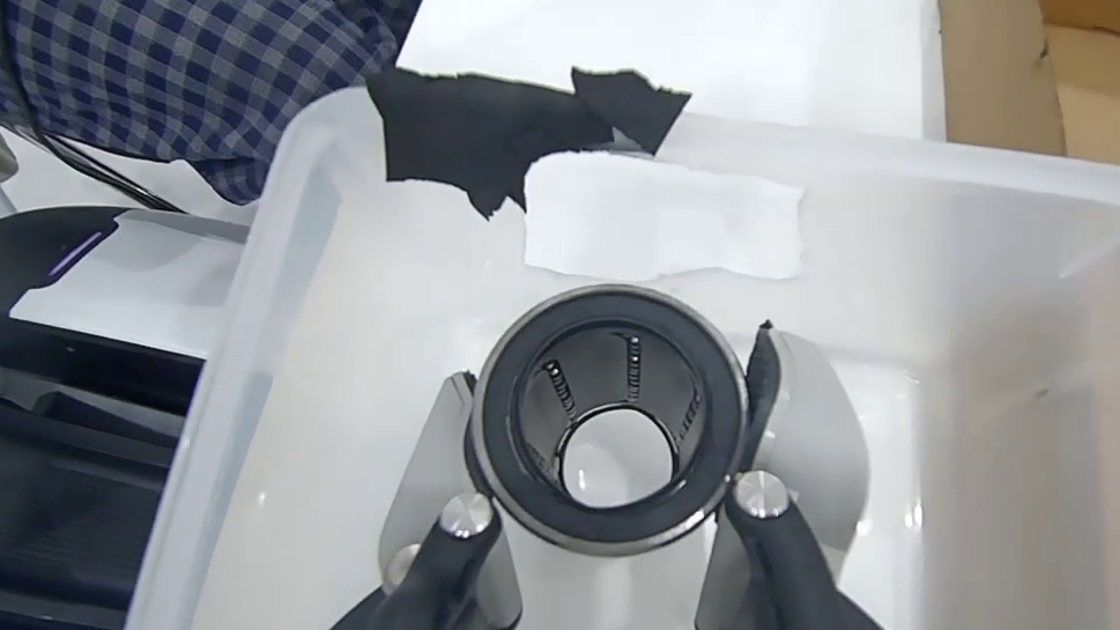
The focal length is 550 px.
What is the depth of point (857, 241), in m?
0.138
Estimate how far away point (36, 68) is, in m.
0.338
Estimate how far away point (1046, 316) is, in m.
0.137
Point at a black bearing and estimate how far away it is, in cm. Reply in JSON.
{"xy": [605, 530], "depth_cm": 9.9}
